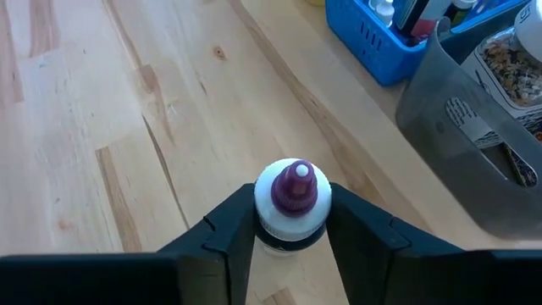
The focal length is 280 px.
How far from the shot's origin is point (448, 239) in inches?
7.16

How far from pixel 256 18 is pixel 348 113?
138 millimetres

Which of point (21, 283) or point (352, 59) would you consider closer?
point (21, 283)

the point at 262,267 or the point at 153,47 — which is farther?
the point at 153,47

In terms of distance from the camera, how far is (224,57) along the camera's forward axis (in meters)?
0.254

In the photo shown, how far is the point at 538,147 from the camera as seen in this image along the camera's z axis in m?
0.124

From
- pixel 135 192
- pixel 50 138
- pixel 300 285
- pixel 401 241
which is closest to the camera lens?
pixel 401 241

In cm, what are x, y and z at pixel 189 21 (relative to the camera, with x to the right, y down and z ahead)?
(-8.0, -13.0, 27.5)

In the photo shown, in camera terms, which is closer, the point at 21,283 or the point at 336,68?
the point at 21,283

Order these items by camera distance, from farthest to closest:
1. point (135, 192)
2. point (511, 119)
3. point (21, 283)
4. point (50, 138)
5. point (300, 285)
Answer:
1. point (50, 138)
2. point (135, 192)
3. point (300, 285)
4. point (511, 119)
5. point (21, 283)

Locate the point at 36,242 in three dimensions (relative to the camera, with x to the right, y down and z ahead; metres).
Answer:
(-0.161, 0.063, 0.189)

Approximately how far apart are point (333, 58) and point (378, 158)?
102mm

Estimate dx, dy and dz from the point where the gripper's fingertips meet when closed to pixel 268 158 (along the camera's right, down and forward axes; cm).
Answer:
(-1.1, -1.3, 10.1)

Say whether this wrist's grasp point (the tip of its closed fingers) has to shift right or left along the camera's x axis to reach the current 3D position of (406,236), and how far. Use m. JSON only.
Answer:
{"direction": "right", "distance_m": 0.022}

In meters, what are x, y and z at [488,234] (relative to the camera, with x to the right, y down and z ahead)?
(0.147, 0.056, 0.182)

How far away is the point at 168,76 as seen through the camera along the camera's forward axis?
24.6 centimetres

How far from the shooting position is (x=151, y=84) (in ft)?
0.798

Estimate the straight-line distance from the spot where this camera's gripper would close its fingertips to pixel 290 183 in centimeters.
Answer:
2.9

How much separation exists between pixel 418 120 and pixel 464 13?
126mm

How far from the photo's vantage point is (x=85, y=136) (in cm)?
22.3

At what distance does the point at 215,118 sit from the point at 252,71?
56 millimetres

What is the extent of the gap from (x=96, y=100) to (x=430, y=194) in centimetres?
28.0

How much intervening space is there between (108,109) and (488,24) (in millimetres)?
298

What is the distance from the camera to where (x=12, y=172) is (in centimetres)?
21.2

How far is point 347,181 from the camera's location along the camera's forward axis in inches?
7.90

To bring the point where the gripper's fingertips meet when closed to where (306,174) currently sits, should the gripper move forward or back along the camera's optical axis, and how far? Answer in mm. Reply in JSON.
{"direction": "back", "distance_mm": 30}

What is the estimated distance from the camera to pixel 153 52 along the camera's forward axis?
0.848 ft
